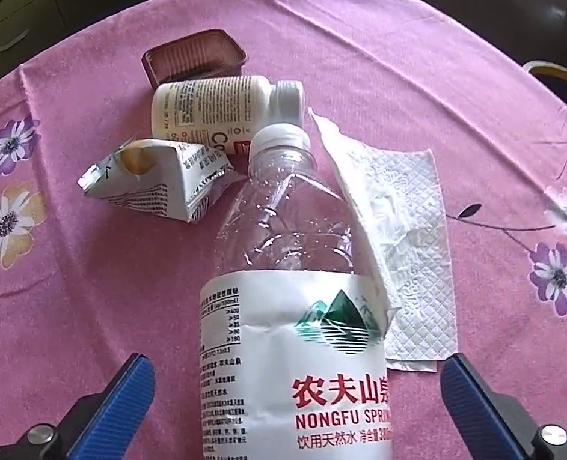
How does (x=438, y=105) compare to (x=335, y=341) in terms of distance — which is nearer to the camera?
(x=335, y=341)

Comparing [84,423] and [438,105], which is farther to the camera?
[438,105]

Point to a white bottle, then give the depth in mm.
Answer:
[210,105], 187 mm

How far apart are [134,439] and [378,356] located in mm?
115

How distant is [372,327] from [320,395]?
32 mm

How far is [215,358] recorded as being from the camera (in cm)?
11.0

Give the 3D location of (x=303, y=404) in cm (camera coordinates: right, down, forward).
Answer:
(0.5, 5.0, 9.7)

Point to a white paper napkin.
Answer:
(411, 250)

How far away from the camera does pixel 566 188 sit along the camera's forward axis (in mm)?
211

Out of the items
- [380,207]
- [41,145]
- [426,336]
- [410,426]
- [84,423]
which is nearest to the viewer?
[84,423]

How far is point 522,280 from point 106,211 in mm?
245

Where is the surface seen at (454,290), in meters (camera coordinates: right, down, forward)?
(0.087, 0.030, 0.173)

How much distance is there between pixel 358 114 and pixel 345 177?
0.106 m

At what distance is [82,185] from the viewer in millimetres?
168

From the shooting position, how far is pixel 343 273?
126 millimetres

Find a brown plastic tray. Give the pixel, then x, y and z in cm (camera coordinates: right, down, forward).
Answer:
(195, 54), at (-7.2, -14.3, 27.1)

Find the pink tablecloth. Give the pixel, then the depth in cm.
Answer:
(510, 118), 24.8 cm

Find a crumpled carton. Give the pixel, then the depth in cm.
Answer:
(162, 184), 18.5 cm

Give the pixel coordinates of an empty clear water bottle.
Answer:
(294,346)

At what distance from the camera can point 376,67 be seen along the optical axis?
275mm

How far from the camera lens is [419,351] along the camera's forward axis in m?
0.157

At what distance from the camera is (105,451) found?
72mm

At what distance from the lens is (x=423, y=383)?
150 mm
